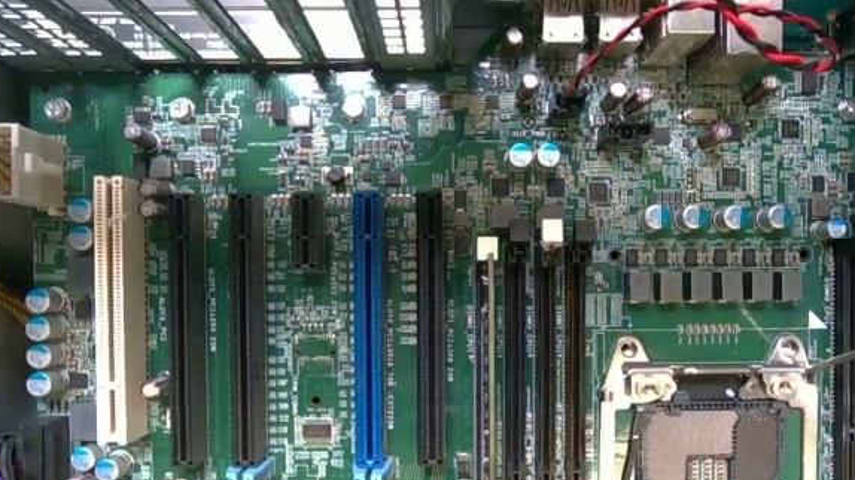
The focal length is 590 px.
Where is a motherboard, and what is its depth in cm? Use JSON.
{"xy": [370, 300], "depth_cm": 19.4}
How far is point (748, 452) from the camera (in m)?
0.200
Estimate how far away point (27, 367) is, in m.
0.199
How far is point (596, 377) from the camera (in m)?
0.201
